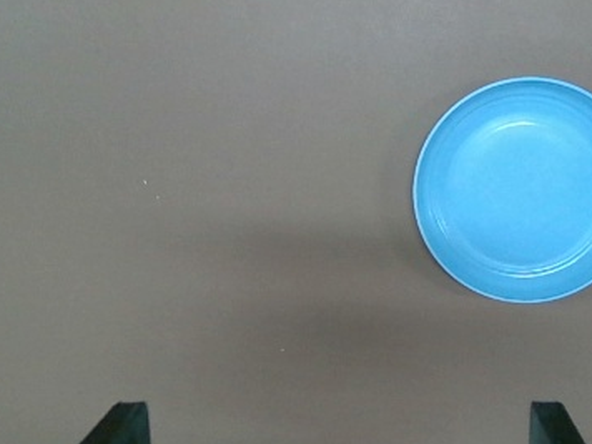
delta to the blue plate located at (531, 170) (gripper frame) - Right: 0.14 m, up: 0.03 m, forward: 0.41 m.
